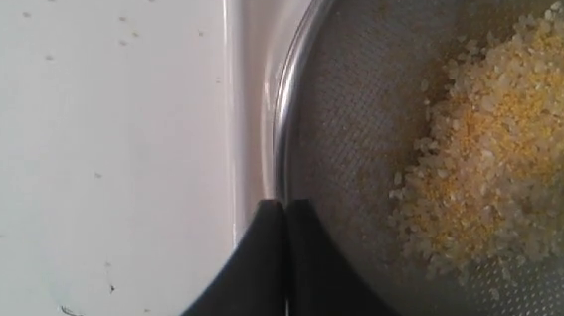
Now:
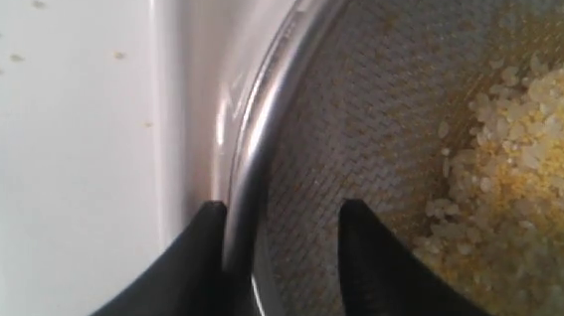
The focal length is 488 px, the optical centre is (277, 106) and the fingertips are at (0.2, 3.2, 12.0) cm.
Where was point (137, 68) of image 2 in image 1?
[212, 43]
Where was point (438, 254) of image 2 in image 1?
[423, 178]
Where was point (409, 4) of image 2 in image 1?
out of view
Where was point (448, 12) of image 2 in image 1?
[425, 2]
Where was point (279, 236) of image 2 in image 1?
[307, 160]
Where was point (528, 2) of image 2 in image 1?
out of view
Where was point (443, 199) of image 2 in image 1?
[426, 137]
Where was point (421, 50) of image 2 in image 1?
[406, 29]
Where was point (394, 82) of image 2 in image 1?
[388, 53]
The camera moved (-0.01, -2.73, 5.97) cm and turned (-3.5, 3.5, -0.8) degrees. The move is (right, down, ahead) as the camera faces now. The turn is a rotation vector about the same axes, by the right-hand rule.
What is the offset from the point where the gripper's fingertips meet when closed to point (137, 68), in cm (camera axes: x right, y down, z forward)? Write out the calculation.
In image 1: (212, 43)
Lens distortion: small
With the camera's turn undone = (212, 43) rotated by (3.5, -3.5, 0.8) degrees = (182, 10)
Parallax in y = 10 - 68 = -58 px
Pixels from centre = 10 - 106 = -96 px
Depth = (focal length * move down - pixels from centre * move ahead) / parallax = (488 * (-2.73) - (-96) * 5.97) / (-58) = (-1332.24 - (-573.12)) / (-58) = -759.12 / (-58) = 13.1 cm
Right of the camera = (x - centre x) * depth / focal length = (137 - 277) * 13.1 / 488 = -3.8 cm
Down from the camera = (y - centre y) * depth / focal length = (68 - 106) * 13.1 / 488 = -1.0 cm
From the fingertips = (right, down, depth) - fingertips = (-3.8, -1.0, 13.1) - (0.2, 3.2, 12.0) = (-4.0, -4.2, 1.1) cm
Between the fingers? no
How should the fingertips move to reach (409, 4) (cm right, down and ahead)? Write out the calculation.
In image 1: out of view, so can't triangulate
Estimated depth ≈ 13.1 cm
Right of the camera = (x - centre x) * depth / focal length = (409 - 277) * 13.1 / 488 = 3.5 cm
Down from the camera = (y - centre y) * depth / focal length = (4 - 106) * 13.1 / 488 = -2.7 cm
From the fingertips = (right, down, depth) - fingertips = (3.5, -2.7, 13.1) - (0.2, 3.2, 12.0) = (3.3, -5.9, 1.1) cm
Between the fingers? no
